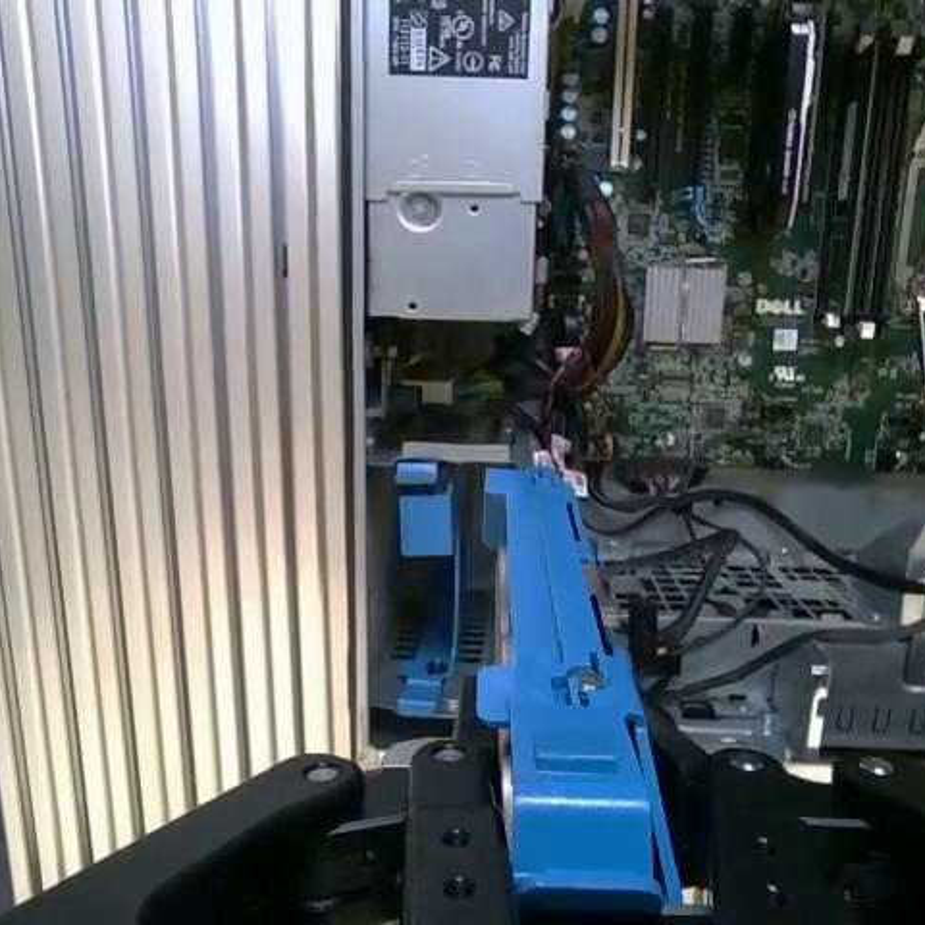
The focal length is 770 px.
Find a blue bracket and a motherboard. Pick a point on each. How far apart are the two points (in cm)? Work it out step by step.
Blue bracket: pixel (590, 833), depth ≈ 9.8 cm
Motherboard: pixel (856, 191), depth ≈ 41.7 cm
Offset across the image ≈ 27.7 cm
Depth offset = 41.7 - 9.8 = 31.9 cm
Total distance = √(offset across the image² + depth offset²) = √(27.7² + 31.9²) = 42.2 cm
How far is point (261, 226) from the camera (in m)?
0.464
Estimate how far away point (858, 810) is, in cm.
10.8
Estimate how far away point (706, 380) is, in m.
0.449
